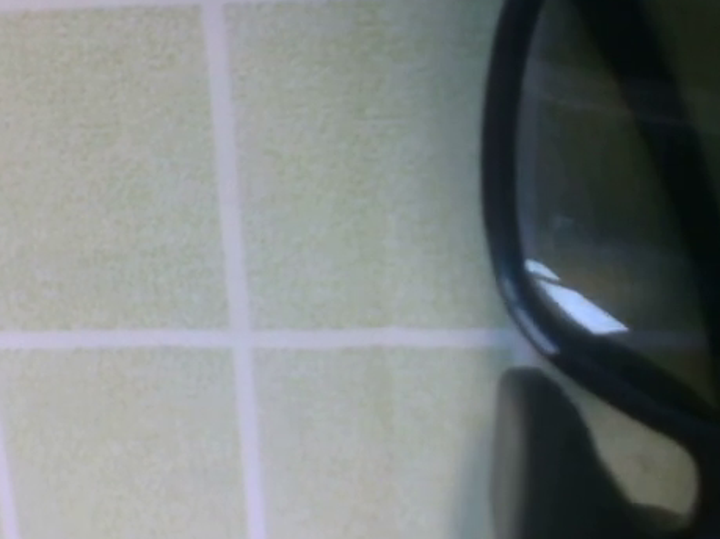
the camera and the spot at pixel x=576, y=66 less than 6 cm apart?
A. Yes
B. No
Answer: B.
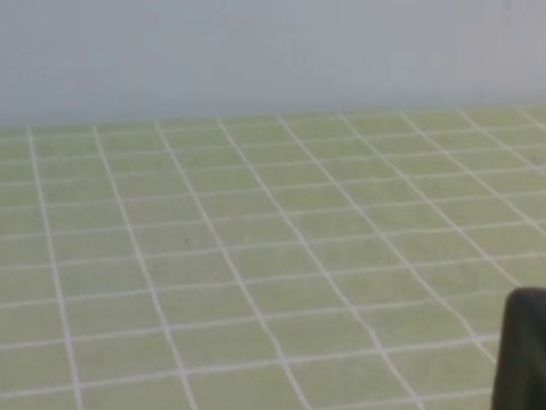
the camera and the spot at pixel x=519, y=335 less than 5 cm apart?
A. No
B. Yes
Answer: A.
